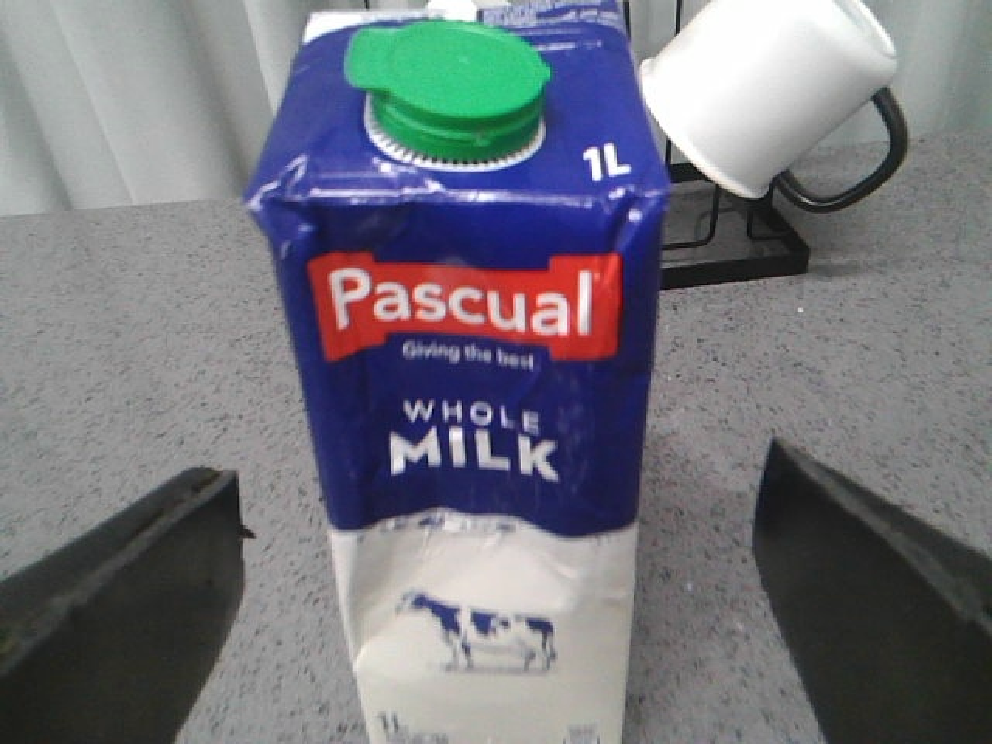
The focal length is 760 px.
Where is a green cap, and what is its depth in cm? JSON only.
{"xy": [445, 86], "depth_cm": 12.5}
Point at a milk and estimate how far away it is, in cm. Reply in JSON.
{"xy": [481, 389], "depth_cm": 14.6}
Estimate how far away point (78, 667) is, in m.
0.067
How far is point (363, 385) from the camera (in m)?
0.146
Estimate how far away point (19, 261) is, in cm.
51.6
